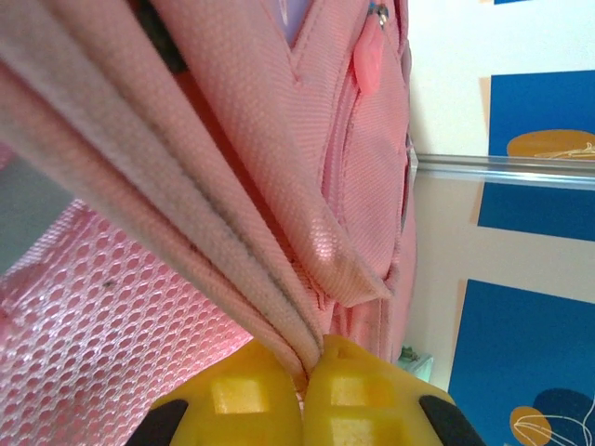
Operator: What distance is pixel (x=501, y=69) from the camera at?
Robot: 50.4 cm
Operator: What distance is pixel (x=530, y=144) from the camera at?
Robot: 65.6 cm
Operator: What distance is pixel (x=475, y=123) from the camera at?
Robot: 63.9 cm
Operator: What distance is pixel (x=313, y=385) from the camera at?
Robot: 6.8 cm
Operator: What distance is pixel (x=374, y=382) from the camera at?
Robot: 7.1 cm
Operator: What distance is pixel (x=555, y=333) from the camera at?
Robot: 63.2 cm
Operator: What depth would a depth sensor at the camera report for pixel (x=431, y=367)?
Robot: 69.4 cm
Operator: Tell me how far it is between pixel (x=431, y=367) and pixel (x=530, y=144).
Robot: 45.2 cm
